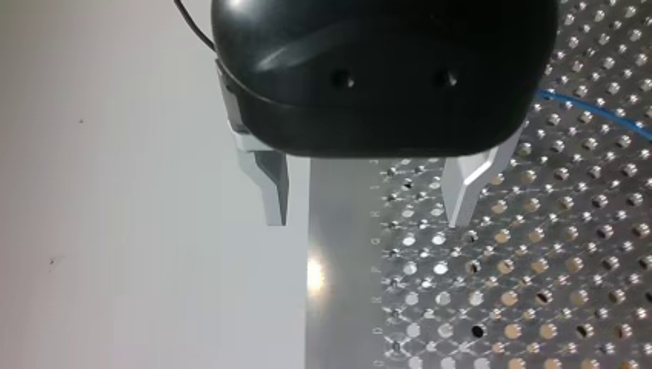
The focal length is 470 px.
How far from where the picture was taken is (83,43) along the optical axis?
1.577 feet

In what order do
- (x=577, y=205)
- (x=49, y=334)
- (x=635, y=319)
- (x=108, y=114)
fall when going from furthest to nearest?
1. (x=108, y=114)
2. (x=49, y=334)
3. (x=577, y=205)
4. (x=635, y=319)

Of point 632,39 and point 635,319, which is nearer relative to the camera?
point 635,319

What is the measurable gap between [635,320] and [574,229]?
62mm

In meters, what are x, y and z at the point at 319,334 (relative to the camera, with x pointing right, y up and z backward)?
(-0.008, -0.091, -0.315)

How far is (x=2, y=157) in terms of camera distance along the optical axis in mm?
454

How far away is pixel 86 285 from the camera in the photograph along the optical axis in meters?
0.386

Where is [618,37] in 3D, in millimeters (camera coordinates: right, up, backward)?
(201, 113, -327)

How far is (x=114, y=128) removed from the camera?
437 mm

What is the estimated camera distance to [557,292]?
288 millimetres

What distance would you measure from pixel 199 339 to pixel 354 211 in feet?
0.484

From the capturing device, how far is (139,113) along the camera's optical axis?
43.6 cm

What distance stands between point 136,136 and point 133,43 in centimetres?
10.5

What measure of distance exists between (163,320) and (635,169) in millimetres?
345

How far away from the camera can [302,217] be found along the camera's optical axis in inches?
13.99

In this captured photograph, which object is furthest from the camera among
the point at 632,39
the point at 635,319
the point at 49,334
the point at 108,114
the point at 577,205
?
the point at 108,114

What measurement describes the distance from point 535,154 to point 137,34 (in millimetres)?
388

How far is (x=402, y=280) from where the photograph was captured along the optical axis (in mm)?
313

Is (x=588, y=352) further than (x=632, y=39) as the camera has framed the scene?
No

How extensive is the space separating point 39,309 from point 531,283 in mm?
382

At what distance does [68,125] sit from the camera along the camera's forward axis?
450 millimetres

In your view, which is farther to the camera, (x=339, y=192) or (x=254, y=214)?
(x=254, y=214)

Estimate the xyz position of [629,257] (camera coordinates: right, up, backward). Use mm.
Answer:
(181, -35, -284)
